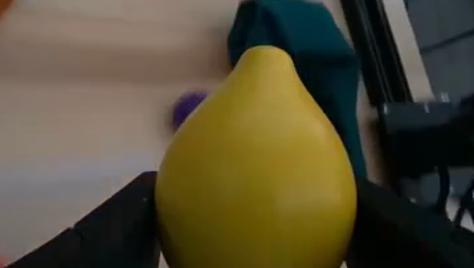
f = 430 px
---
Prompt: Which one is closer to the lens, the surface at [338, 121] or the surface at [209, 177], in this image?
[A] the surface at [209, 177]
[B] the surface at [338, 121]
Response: [A] the surface at [209, 177]

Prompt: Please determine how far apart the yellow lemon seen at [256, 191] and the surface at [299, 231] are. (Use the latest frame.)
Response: 1.1 centimetres

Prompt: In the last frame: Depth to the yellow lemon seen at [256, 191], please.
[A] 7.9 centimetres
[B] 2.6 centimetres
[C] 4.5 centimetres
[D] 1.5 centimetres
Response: [A] 7.9 centimetres

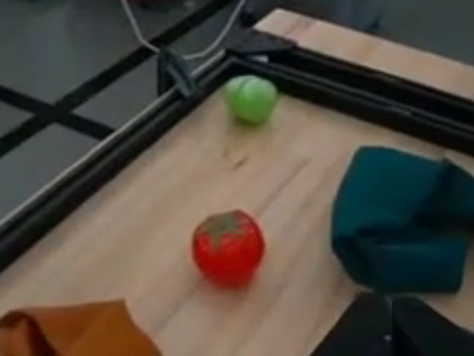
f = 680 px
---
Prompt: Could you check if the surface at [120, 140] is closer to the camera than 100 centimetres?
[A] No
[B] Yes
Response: [B] Yes

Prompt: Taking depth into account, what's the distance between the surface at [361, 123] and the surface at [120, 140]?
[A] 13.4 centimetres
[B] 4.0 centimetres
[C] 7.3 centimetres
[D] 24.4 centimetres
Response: [D] 24.4 centimetres

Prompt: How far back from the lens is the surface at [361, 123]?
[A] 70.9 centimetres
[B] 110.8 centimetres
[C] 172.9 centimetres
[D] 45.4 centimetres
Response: [A] 70.9 centimetres

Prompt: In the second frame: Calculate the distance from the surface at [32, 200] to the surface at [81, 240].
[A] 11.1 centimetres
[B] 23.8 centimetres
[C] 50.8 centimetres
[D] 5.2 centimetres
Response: [D] 5.2 centimetres

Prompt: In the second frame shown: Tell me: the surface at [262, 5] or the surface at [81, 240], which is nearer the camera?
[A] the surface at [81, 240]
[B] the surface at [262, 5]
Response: [A] the surface at [81, 240]

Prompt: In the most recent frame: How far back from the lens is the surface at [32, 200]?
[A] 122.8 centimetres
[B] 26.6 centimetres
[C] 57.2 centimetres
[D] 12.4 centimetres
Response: [C] 57.2 centimetres

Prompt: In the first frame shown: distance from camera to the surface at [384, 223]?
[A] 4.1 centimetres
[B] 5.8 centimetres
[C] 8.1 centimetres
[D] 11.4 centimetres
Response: [C] 8.1 centimetres

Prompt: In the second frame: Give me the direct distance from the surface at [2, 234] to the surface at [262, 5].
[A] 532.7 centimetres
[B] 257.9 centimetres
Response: [B] 257.9 centimetres

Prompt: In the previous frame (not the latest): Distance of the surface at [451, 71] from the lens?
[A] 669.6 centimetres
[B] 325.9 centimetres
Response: [B] 325.9 centimetres

